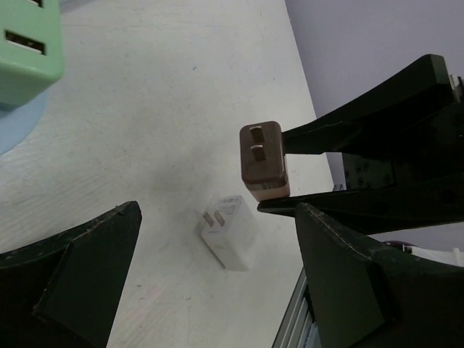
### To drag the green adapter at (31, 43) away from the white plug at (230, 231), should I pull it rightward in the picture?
no

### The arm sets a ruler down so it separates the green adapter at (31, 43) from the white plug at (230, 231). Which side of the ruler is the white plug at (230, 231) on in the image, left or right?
right

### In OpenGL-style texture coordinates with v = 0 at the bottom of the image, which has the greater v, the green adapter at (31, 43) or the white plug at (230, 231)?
the green adapter

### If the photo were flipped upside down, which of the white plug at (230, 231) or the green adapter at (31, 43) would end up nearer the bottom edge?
the green adapter

